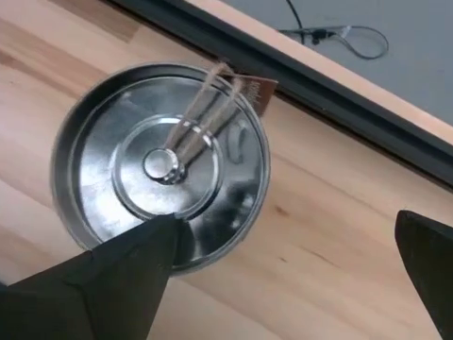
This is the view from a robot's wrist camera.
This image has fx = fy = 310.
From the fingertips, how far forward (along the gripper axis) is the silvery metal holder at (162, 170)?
Still 0.5 cm.
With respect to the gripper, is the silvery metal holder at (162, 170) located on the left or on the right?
Confirmed: left.
